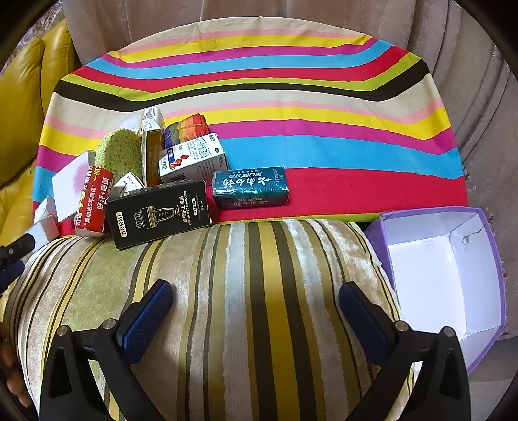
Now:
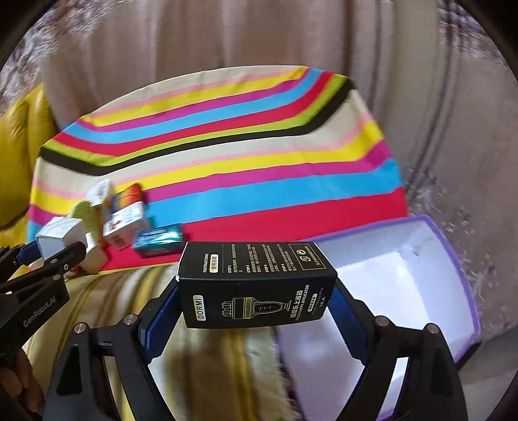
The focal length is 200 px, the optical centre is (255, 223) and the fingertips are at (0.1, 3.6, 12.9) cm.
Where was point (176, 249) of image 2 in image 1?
[276, 201]
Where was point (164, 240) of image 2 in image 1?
[265, 187]
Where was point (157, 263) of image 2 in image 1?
[254, 217]
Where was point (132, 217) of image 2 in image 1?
[207, 152]
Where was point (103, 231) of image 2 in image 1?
[159, 168]
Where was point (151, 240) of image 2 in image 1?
[244, 186]
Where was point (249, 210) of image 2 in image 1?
[347, 167]
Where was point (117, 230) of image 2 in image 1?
[184, 167]
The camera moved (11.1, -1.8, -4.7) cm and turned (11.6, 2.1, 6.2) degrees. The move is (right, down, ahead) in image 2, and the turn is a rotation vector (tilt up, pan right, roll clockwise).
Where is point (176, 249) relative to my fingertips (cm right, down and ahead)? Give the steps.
Same point in image 1: (276, 201)
Lens distortion: small
Corrected for the turn = (276, 201) rotated by (-11.6, -2.1, -6.2) degrees = (268, 240)
Parallax in x = 268 − 176 = 92 px
Pixels from centre = 268 − 255 = 13 px
Depth = (focal length × move right − pixels from centre × move ahead) / parallax = (200 × 11.1 − 13 × (-4.7)) / 92 = (2220 − (-61.1)) / 92 = 2281.1 / 92 = 24.8 cm
Right of the camera ≈ -10.4 cm
Down from the camera ≈ 3.4 cm
Offset = (right, down, depth) − fingertips = (-10.4, 3.4, 24.8) − (0.1, 3.6, 12.9) = (-10.5, -0.2, 11.9) cm
Between the fingers? no
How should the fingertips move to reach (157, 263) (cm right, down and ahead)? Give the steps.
Same point in image 1: (254, 217)
Lens distortion: too large to triangulate
Depth by eye ≈ 23.7 cm
Right of the camera ≈ -12.9 cm
Down from the camera ≈ 5.2 cm
Offset = (right, down, depth) − fingertips = (-12.9, 5.2, 23.7) − (0.1, 3.6, 12.9) = (-13.0, 1.6, 10.8) cm
Between the fingers? no
